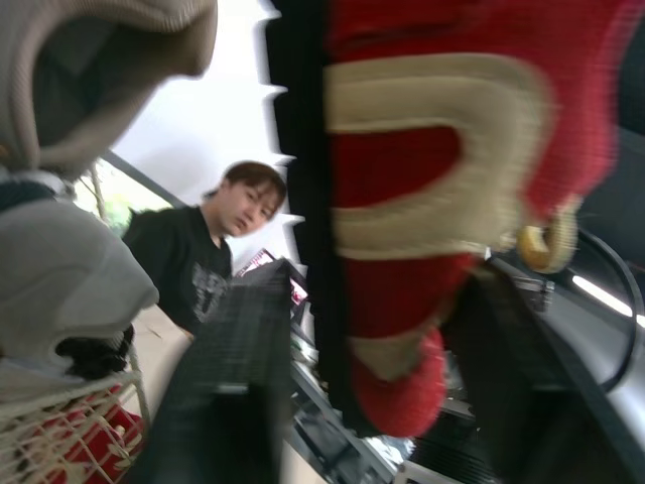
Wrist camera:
Input: Is the gap between the camera and the surface at (x=465, y=308) smaller than 5.1 centimetres? True or false?
Output: False.
Input: Please tell me the depth of the surface at (x=30, y=398) as seen from the camera. In cm, please.
Output: Approximately 14.1 centimetres.
Input: What distance is there between the surface at (x=465, y=308) and the surface at (x=515, y=101) (cm)?
Output: Roughly 3.9 centimetres.
Input: What's the camera depth reading for the surface at (x=370, y=413) (cm)?
Output: The camera is 9.9 centimetres from the surface at (x=370, y=413).
Input: Which of these two is further from the camera: the surface at (x=515, y=101), the surface at (x=113, y=341)?
Output: I think the surface at (x=113, y=341).
